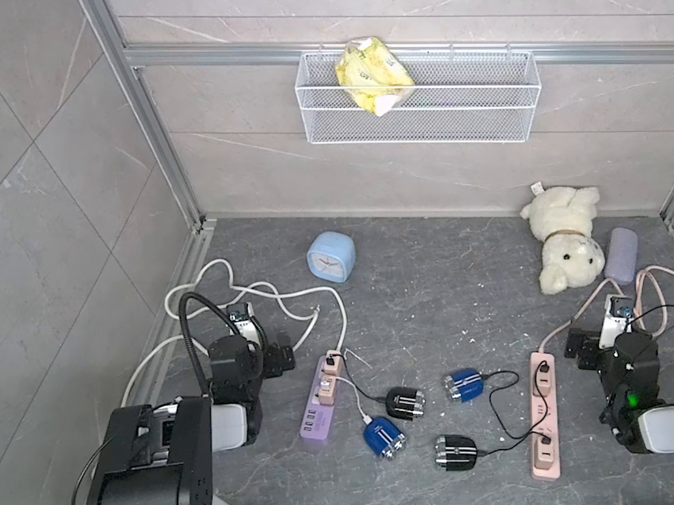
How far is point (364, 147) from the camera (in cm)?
111.1
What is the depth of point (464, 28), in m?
0.913
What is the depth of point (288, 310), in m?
1.051
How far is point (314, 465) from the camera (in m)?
0.860
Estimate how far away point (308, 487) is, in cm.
83.5
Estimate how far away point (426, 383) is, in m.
0.951
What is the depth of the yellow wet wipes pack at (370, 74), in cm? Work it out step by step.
True size: about 13.7 cm
Opposite edges: (346, 44), (394, 104)
Apparent size = sqrt((394 - 346)^2 + (104 - 44)^2) = 77 px
Focal length: about 500 px
Depth = focal length * true size / apparent size = 500 * 13.7 / 77 = 89.0 cm
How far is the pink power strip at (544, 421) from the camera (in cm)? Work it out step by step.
True size: about 19.1 cm
Opposite edges: (542, 362), (547, 480)
Apparent size = sqrt((547 - 542)^2 + (480 - 362)^2) = 118 px
Depth = focal length * true size / apparent size = 500 * 19.1 / 118 = 80.9 cm
